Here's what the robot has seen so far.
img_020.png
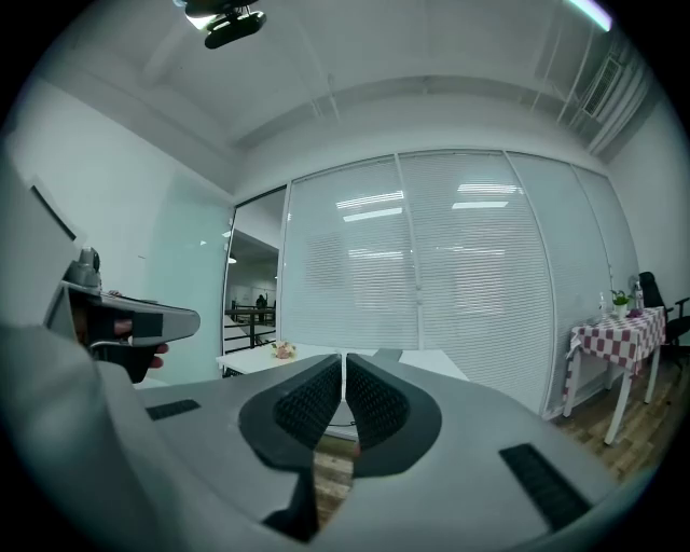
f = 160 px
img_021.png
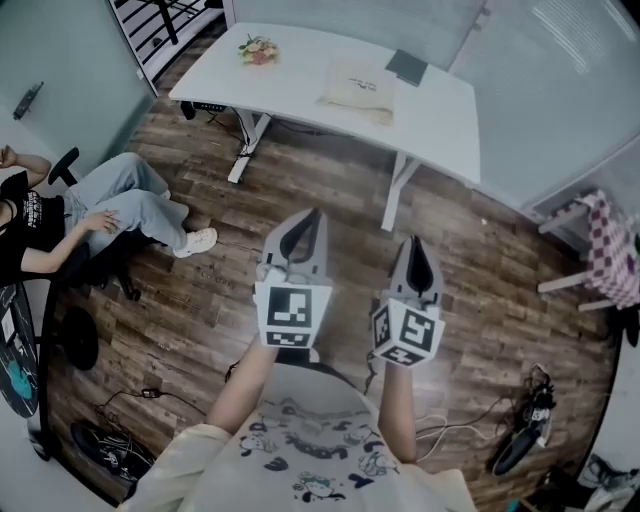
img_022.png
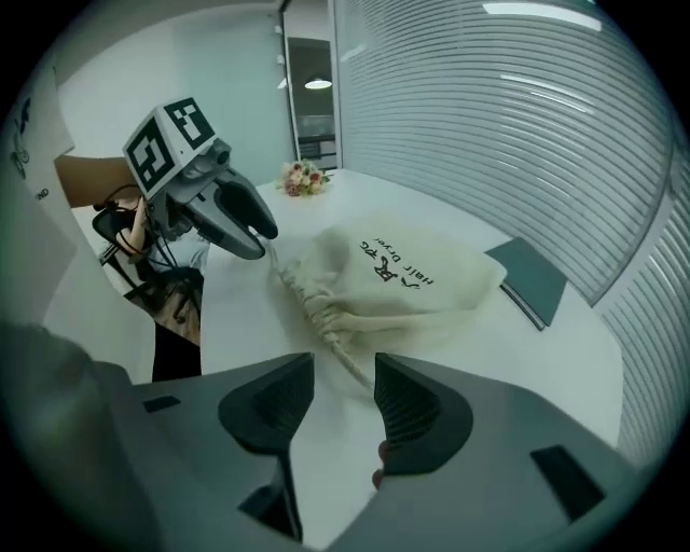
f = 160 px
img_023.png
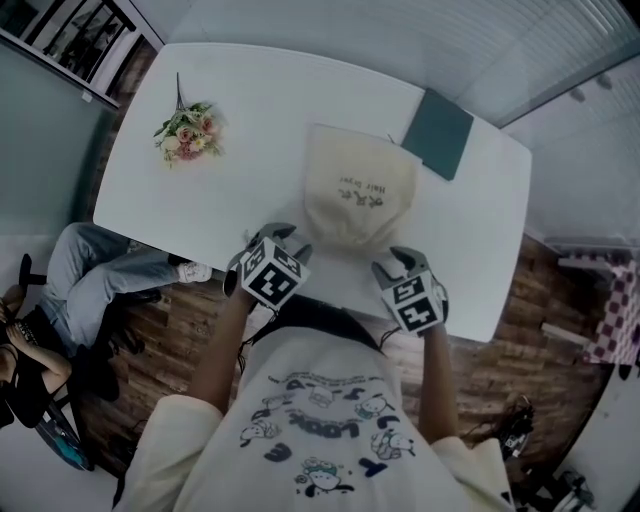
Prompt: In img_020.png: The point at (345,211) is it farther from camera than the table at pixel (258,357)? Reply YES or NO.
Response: YES

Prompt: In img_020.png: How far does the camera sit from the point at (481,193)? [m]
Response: 0.98 m

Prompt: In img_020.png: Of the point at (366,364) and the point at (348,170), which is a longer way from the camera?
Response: the point at (348,170)

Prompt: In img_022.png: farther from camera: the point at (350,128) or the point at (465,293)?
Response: the point at (350,128)

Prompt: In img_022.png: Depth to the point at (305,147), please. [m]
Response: 1.58 m

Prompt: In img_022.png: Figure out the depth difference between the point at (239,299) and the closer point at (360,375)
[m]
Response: 0.07 m

